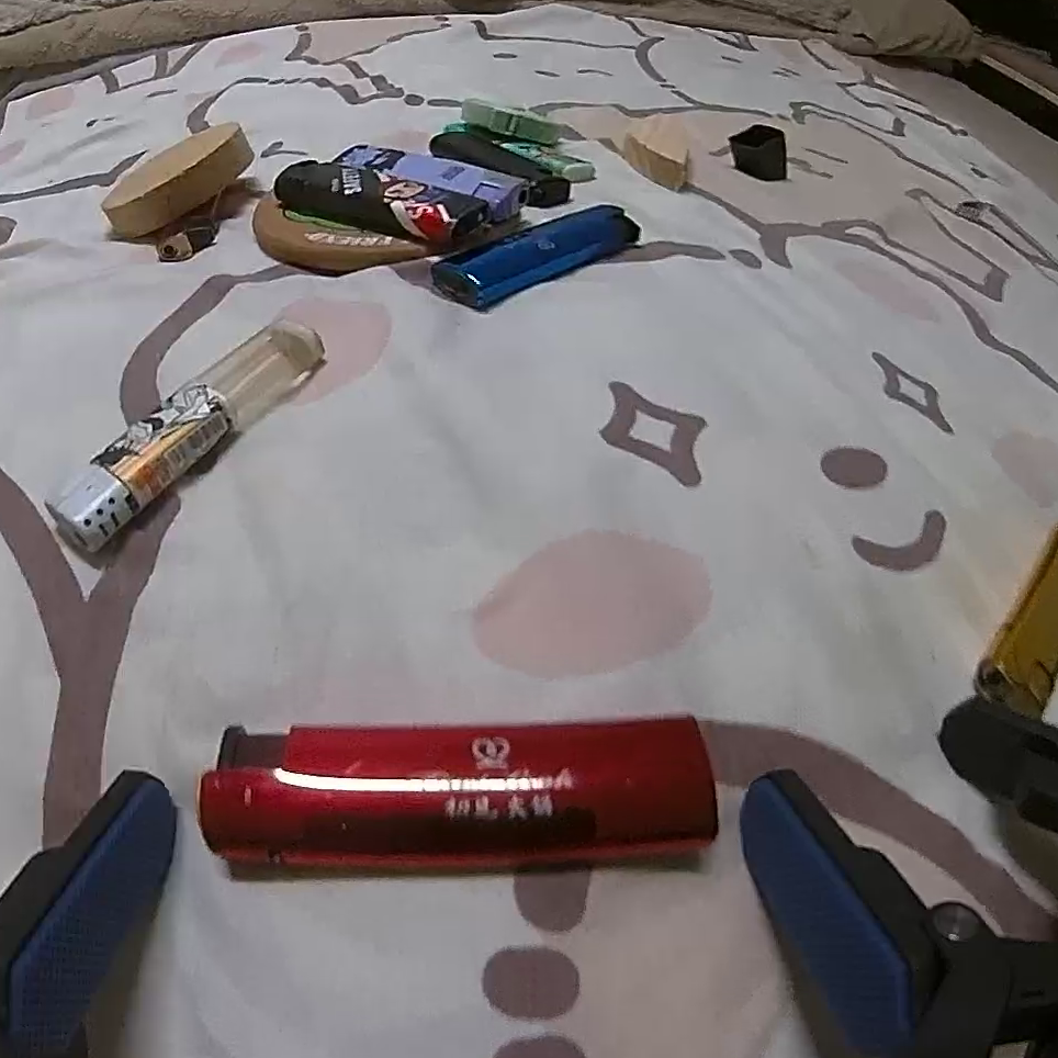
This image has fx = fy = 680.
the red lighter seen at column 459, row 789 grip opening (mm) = 22
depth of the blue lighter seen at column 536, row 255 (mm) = 187
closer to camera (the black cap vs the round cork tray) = round cork tray
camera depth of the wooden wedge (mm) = 245
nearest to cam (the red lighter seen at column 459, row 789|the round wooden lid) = red lighter
